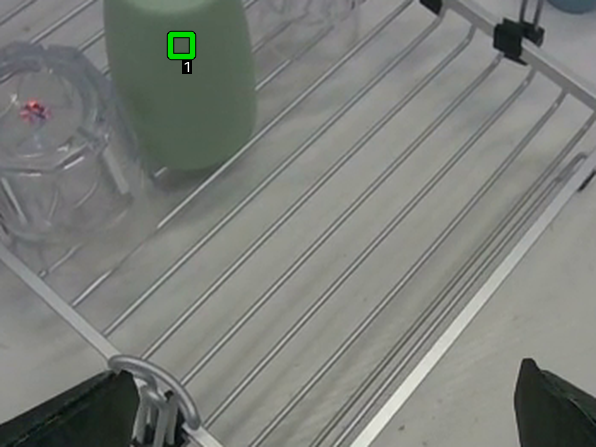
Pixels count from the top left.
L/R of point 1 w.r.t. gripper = Left
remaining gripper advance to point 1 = 20.1 centimeters
